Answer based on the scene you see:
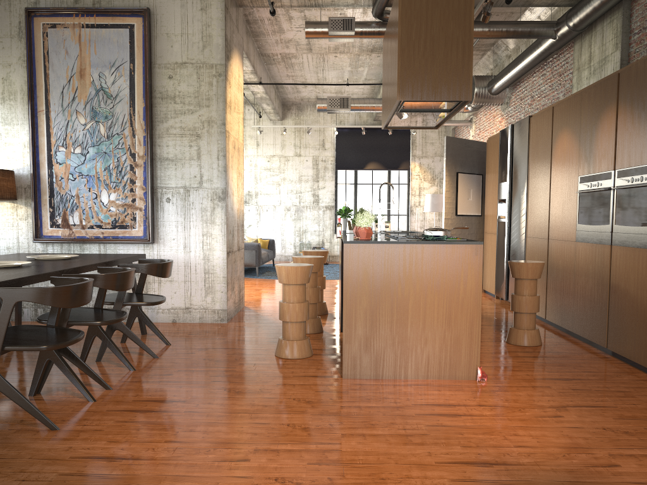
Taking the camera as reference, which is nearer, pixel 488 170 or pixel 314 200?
pixel 488 170

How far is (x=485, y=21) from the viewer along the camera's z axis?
6.09 m

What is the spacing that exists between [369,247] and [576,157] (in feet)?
11.3

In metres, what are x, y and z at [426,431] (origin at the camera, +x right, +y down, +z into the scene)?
(0.71, 1.18, 3.85)

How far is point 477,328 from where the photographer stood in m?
5.05

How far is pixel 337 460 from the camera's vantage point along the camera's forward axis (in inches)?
133

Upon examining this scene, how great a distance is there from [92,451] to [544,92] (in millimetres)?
9827

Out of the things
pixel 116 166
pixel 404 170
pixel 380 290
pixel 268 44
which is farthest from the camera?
pixel 404 170

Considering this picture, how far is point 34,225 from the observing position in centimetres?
758

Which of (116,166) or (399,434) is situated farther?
(116,166)

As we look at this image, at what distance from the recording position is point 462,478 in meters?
3.16

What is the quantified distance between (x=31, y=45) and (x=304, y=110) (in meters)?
11.7

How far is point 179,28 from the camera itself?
7.47 metres

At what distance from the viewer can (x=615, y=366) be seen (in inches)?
220

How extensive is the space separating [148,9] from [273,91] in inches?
342

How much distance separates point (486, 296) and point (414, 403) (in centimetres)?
658

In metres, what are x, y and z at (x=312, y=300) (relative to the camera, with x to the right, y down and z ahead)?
(-0.14, 0.51, 7.08)

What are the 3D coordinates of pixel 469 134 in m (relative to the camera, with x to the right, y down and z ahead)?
(4.20, -3.65, 16.16)

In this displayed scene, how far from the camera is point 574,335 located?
23.0ft

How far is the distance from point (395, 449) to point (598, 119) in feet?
15.4

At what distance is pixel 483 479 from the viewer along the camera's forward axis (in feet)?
10.3

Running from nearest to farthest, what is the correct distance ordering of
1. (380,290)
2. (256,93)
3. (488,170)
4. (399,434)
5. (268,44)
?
(399,434), (380,290), (488,170), (268,44), (256,93)

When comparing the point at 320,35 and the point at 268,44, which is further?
the point at 268,44
